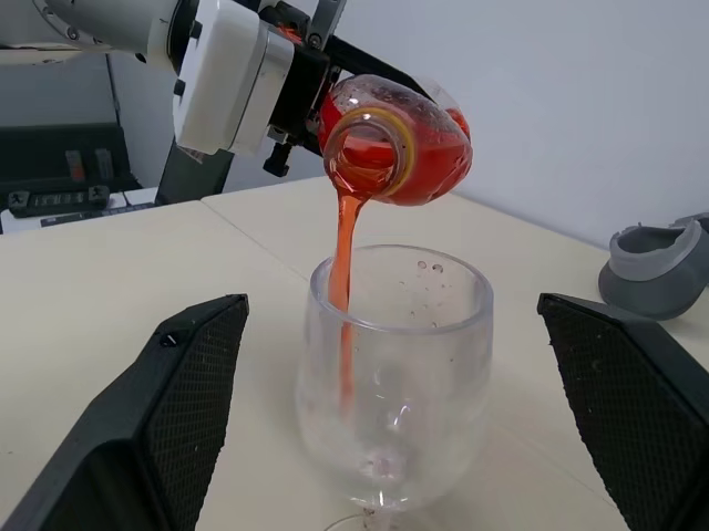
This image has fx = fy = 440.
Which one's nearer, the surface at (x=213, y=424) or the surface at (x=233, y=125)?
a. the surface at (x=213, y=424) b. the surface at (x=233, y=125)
a
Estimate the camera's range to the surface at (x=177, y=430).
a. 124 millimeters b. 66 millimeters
b
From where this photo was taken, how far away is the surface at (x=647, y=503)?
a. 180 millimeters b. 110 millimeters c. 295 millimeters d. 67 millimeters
d
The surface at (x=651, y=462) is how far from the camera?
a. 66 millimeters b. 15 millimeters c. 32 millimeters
a
